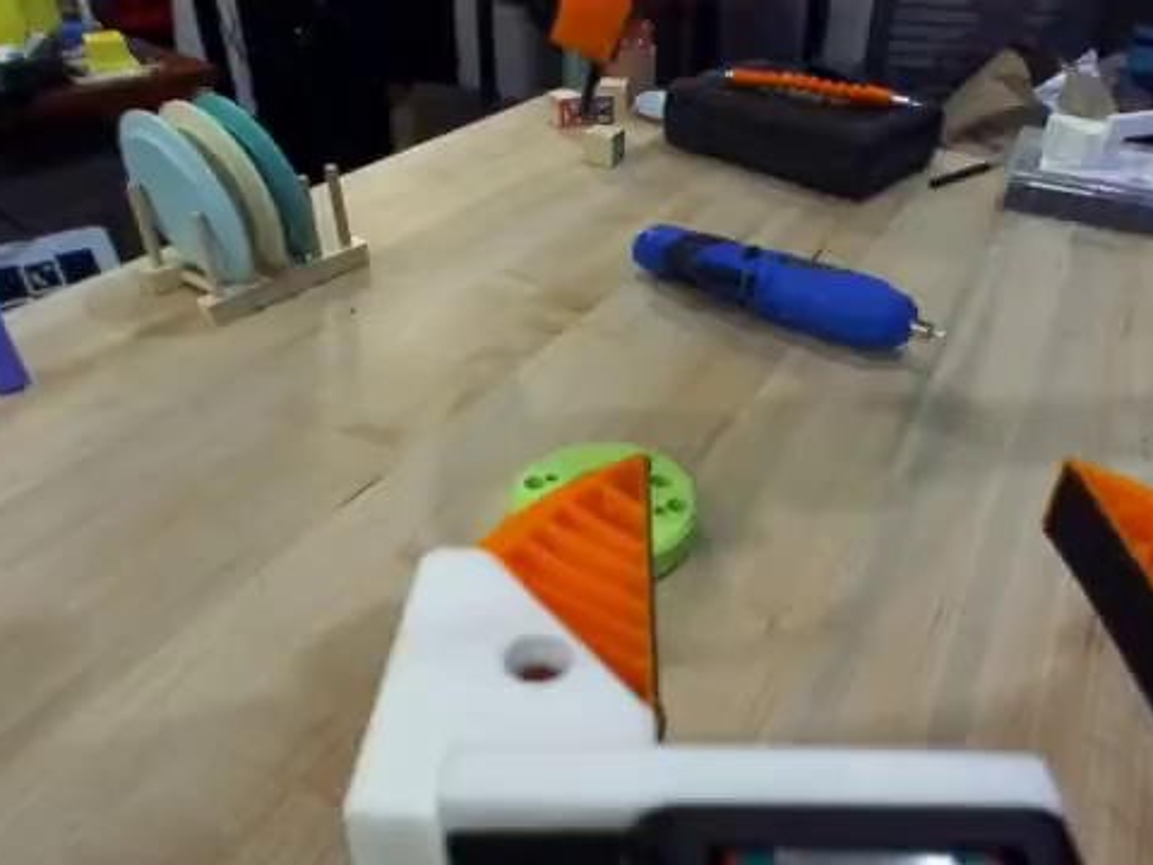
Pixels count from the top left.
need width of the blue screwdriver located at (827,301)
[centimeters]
4.4 cm

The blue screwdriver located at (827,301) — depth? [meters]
0.558 m

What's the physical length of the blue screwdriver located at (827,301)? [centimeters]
21.9 cm

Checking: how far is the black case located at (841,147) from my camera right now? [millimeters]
767 mm

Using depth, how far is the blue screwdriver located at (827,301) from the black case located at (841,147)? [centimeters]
27.3 cm

